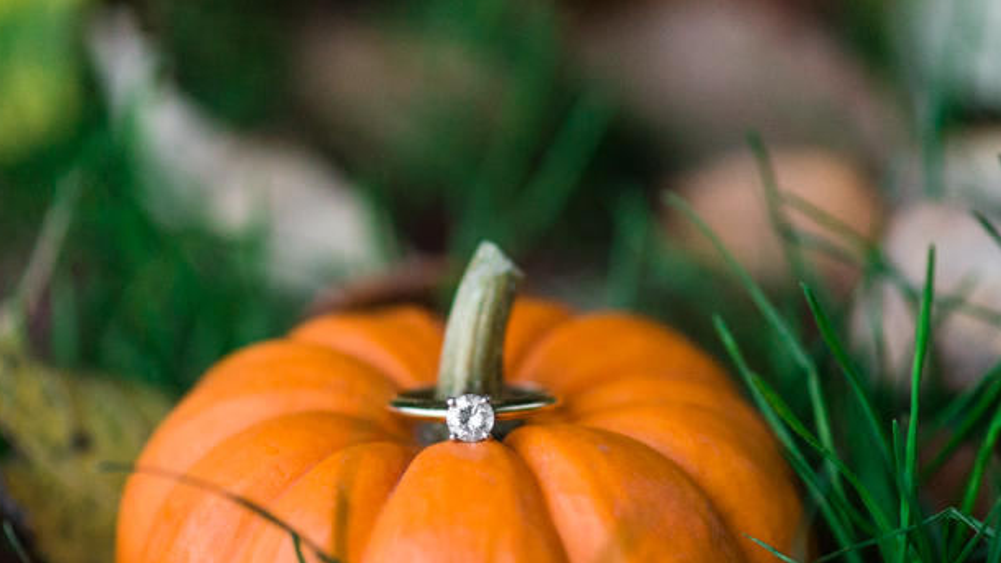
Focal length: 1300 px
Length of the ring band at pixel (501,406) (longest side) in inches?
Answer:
It measures roughly 0.8 inches.
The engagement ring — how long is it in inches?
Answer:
0.7 inches, roughly.
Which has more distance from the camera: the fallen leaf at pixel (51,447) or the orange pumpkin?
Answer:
Farther: the fallen leaf
